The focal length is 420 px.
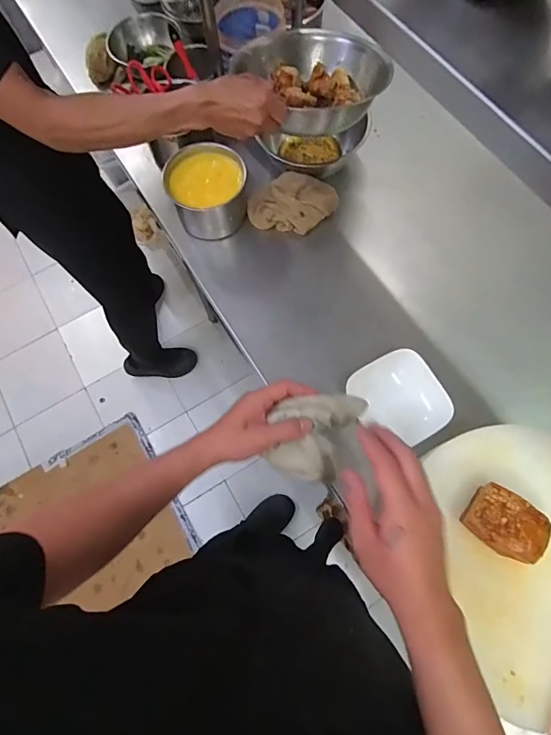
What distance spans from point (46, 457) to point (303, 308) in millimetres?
1246

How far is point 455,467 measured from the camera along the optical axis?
1.949 ft

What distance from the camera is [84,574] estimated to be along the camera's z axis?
454 millimetres

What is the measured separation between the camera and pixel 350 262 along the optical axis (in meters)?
0.824

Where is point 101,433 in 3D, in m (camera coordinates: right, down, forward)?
(-0.662, 0.251, 1.589)

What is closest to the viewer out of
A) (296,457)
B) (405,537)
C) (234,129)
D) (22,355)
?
(405,537)

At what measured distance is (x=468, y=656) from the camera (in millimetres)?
364

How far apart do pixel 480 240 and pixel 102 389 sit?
1412mm

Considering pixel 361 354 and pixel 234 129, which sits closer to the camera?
pixel 234 129

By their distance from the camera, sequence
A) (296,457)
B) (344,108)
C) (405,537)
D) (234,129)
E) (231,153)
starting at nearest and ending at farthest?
(405,537) < (296,457) < (234,129) < (344,108) < (231,153)

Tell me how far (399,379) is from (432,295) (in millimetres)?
283

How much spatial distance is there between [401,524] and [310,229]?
0.623 m

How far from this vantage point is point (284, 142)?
90.6 cm

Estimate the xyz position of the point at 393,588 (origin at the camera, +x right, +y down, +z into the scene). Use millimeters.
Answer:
(103, 194, 370)

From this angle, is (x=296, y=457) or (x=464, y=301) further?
(x=464, y=301)

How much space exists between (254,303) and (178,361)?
0.809m

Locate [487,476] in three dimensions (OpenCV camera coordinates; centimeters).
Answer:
(29.5, 15.2, 58.5)

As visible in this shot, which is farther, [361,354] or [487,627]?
[361,354]

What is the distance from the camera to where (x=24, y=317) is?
182.6 cm

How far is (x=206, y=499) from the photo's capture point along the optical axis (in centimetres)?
148.6

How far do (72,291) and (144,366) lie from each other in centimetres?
62.9

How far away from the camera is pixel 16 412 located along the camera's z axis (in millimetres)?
1640

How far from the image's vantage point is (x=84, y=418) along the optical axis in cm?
162.3
